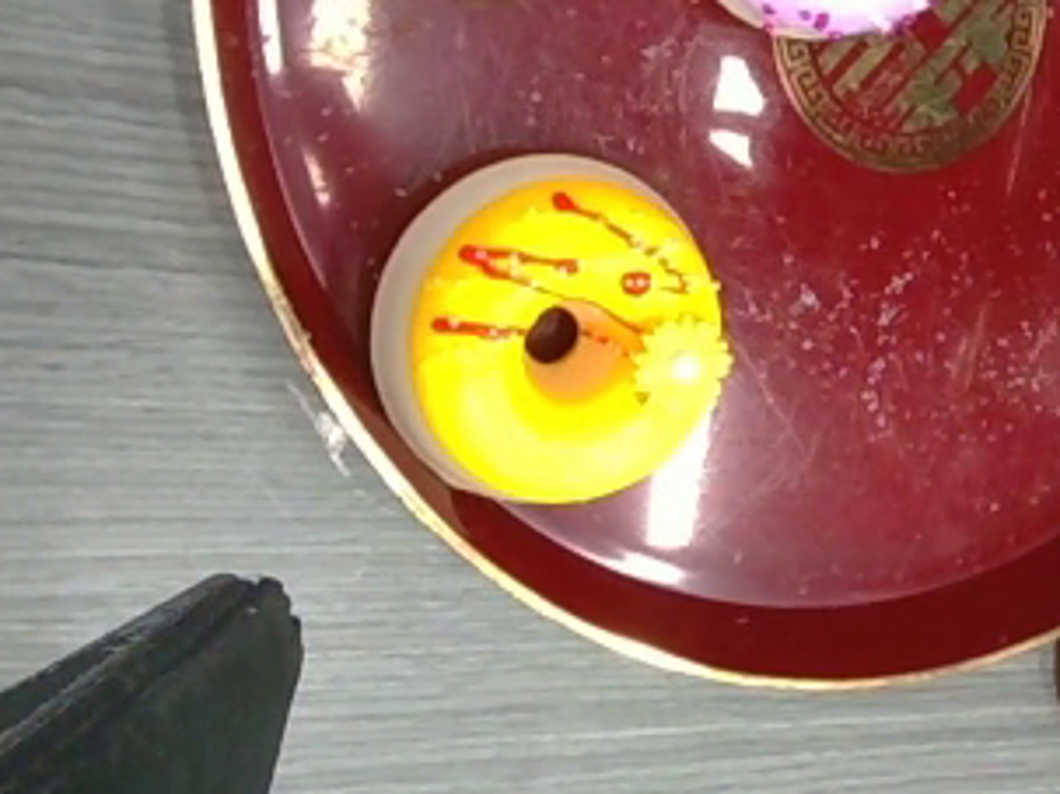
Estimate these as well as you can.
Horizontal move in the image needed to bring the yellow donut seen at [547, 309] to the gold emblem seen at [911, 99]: right.
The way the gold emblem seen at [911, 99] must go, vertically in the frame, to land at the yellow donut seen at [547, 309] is down.
